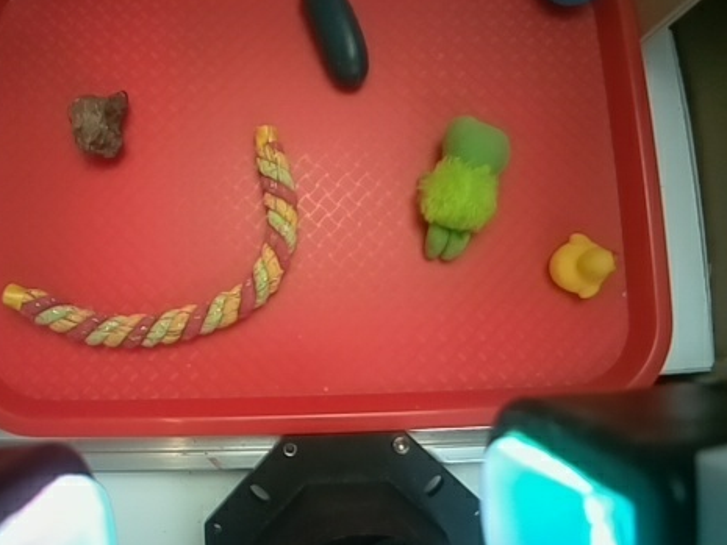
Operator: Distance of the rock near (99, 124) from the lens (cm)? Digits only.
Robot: 26.6
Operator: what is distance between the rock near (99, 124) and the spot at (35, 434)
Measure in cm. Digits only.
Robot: 17.3
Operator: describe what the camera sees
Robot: A red tray seen from above holding a twisted multicolored rope, a brown rock-like lump, a dark green oblong object, a green fuzzy toy figure and a small yellow duck, with part of a blue object at the top edge and the gripper at the bottom.
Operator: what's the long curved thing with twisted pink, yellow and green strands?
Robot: a twisted rope
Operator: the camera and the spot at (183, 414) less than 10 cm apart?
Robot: no
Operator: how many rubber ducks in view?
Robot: just one
